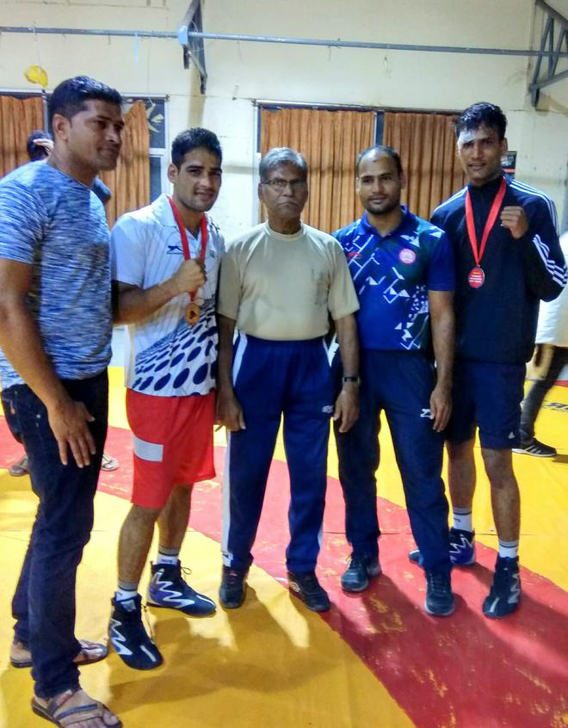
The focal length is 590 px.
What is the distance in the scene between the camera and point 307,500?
90.4 inches

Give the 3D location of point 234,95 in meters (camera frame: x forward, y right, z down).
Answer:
(7.59, -0.64, -3.49)

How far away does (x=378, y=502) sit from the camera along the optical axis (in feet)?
10.6

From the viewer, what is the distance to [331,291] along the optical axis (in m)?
2.23

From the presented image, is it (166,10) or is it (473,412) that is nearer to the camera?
(473,412)

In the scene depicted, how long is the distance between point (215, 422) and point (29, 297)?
0.91 metres

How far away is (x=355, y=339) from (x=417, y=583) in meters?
1.09

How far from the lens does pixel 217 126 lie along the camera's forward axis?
25.2 feet

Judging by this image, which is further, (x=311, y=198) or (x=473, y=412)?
(x=311, y=198)

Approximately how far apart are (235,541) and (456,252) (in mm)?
1439

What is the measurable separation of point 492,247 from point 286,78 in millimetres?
6294

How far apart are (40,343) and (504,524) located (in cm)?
184

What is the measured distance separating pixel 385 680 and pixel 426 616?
415mm

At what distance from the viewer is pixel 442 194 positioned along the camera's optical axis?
7.92 m

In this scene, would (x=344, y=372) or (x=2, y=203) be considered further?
(x=344, y=372)

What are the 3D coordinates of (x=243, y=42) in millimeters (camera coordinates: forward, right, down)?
(7453, -521, -4095)

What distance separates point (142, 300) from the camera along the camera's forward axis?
1818 mm

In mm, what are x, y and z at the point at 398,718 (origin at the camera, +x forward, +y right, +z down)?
(1745, 343, 1056)

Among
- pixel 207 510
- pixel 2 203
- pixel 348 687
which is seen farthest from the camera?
pixel 207 510

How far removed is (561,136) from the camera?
7.91 meters

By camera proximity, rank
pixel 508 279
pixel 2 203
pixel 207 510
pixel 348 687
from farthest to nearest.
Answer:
1. pixel 207 510
2. pixel 508 279
3. pixel 348 687
4. pixel 2 203

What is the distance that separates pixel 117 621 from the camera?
6.55 feet

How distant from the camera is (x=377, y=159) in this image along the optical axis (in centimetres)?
219
